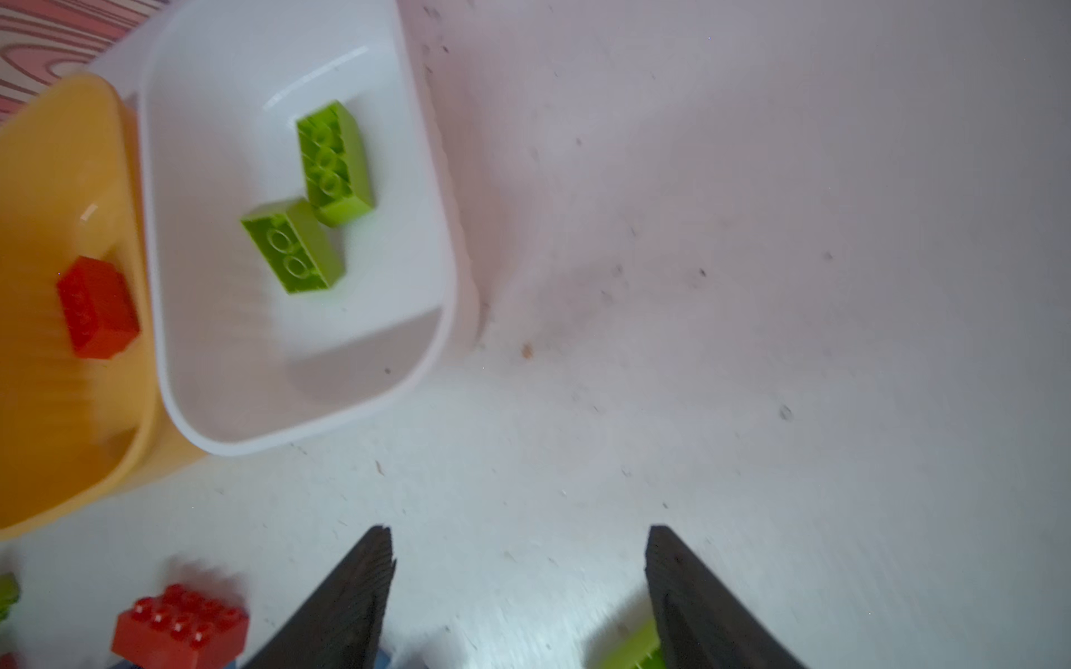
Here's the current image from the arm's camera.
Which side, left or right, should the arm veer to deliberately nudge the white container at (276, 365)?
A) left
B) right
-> A
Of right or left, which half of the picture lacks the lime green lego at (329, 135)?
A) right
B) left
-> A
